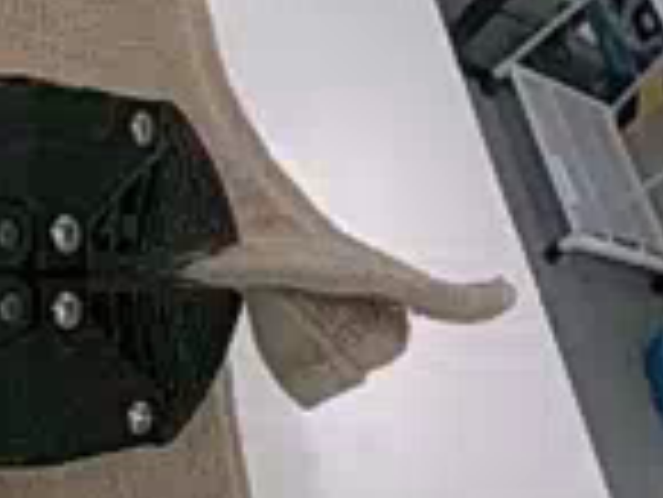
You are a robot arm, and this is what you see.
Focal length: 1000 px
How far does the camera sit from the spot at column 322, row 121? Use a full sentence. The picture puts the spot at column 322, row 121 at a depth of 553 mm.
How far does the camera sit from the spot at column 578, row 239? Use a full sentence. The picture puts the spot at column 578, row 239 at a depth of 2150 mm.
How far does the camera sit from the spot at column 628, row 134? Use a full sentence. The picture puts the spot at column 628, row 134 at a depth of 2614 mm.
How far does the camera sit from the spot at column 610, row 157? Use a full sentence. The picture puts the spot at column 610, row 157 at a depth of 2452 mm.
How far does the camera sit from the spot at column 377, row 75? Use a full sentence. The picture puts the spot at column 377, row 75 at a depth of 610 mm.
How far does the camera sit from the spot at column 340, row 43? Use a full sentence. The picture puts the spot at column 340, row 43 at a depth of 611 mm.
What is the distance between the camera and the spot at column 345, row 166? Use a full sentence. The z-distance from the camera to the spot at column 345, row 166 is 539 mm.
